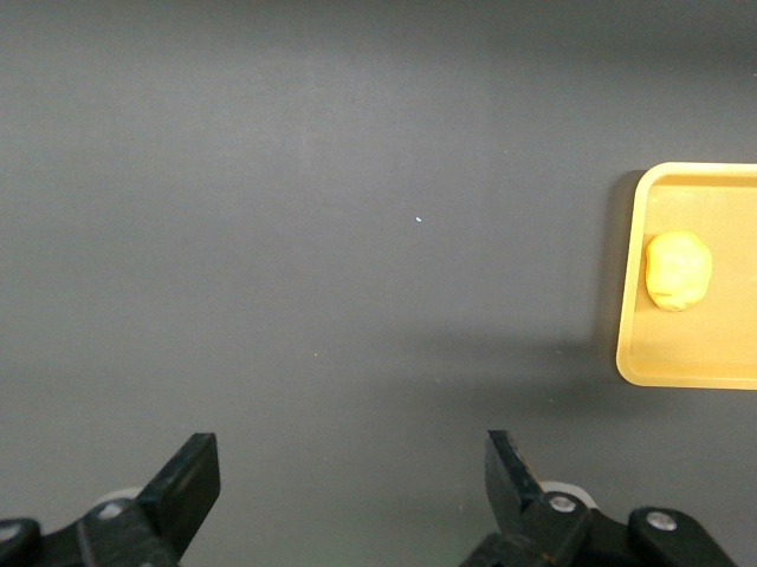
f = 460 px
Question: Teleop here, how wide is the potato so I can set the jaws?
a: 2.7 inches b: 1.7 inches
Answer: a

Question: Could you work out the distance between the tray at (710, 356) and the potato at (677, 272)?
a: 7.9 inches b: 5.4 inches
Answer: b

